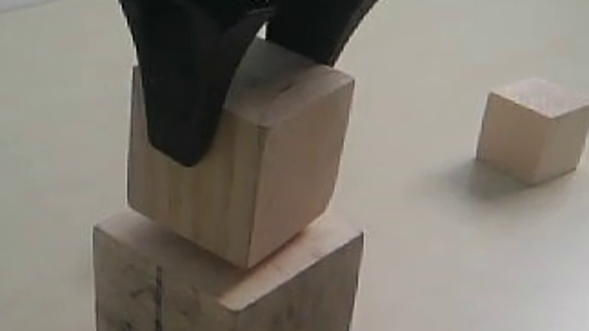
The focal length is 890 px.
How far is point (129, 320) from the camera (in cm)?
36.9
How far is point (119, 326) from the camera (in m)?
0.377
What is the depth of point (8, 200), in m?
0.520
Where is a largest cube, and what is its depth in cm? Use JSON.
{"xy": [182, 311], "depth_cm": 34.3}
